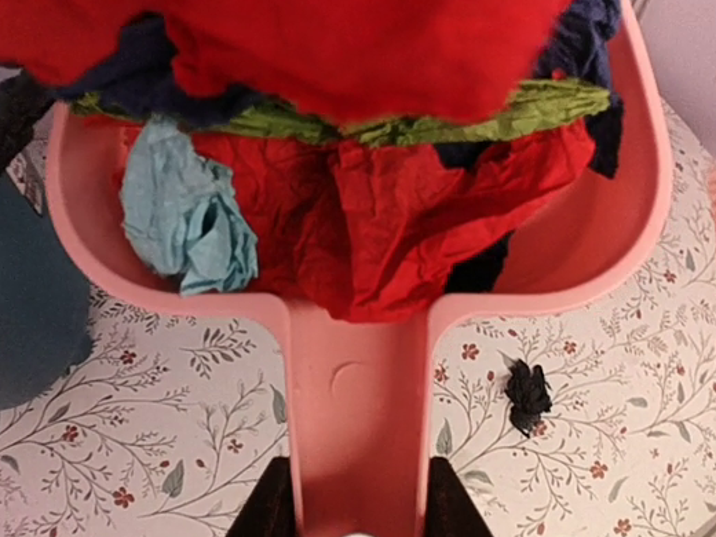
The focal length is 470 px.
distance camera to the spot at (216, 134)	8.3 cm.
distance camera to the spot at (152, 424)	36.1 cm.
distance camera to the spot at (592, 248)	9.3 cm.
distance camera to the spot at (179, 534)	32.0 cm.
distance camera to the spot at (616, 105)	9.2 cm.
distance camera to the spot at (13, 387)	29.3 cm.
